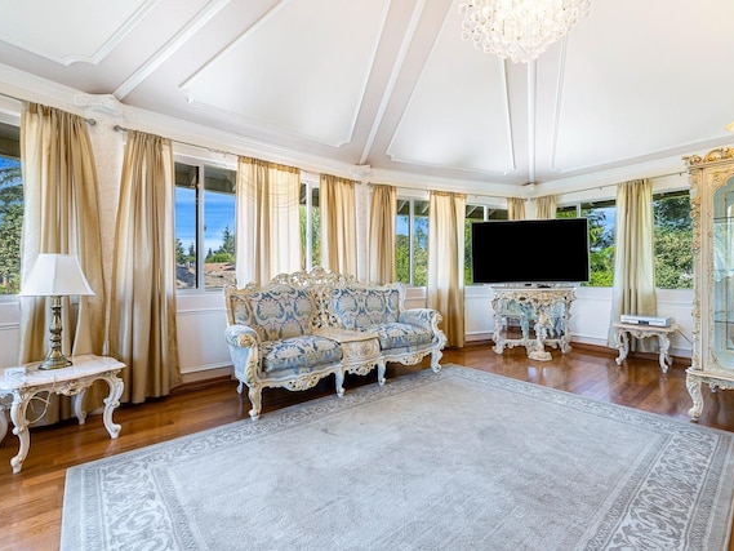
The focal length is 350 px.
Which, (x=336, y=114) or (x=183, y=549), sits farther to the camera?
(x=336, y=114)

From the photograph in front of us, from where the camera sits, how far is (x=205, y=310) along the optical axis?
12.5 feet

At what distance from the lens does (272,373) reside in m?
2.99

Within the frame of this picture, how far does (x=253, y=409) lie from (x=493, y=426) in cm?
189

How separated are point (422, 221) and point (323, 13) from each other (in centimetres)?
321

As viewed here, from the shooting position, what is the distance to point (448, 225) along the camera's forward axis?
17.9 ft

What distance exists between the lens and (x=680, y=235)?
14.9 ft

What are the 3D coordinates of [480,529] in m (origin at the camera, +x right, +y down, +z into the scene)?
(0.52, 1.15, 1.58)

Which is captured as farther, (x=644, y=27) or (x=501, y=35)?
(x=644, y=27)

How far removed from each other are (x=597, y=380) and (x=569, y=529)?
2.70 metres

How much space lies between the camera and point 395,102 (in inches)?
159

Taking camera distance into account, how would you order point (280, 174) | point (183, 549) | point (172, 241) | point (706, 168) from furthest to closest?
1. point (280, 174)
2. point (172, 241)
3. point (706, 168)
4. point (183, 549)

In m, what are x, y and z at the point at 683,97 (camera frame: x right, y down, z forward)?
(3.29, -1.85, 3.55)

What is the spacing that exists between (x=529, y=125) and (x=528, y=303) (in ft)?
7.86

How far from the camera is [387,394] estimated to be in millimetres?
3376

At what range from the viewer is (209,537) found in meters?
1.58

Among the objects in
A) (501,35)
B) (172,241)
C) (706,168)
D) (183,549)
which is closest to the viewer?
(183,549)

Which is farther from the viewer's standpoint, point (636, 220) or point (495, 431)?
point (636, 220)

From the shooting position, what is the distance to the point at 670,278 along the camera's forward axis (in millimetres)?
4583

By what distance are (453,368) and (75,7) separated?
14.9 ft

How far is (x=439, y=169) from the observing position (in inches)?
206

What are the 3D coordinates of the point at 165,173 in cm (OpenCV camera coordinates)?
(-191, -97, 345)

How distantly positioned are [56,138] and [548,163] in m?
5.56
